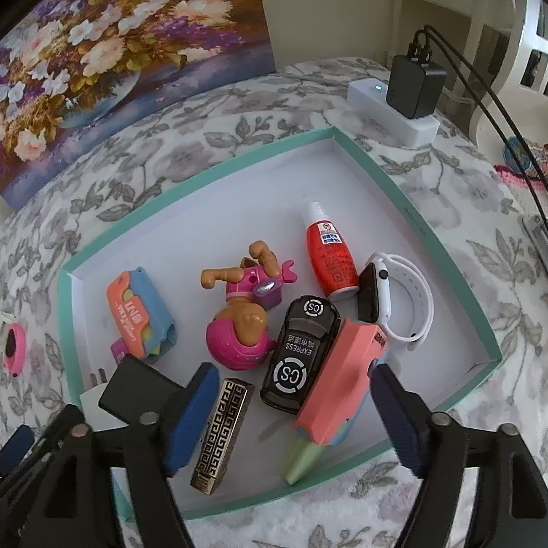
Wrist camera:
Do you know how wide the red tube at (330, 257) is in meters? Approximately 0.026 m.
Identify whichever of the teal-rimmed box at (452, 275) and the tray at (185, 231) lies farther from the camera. The tray is further away.
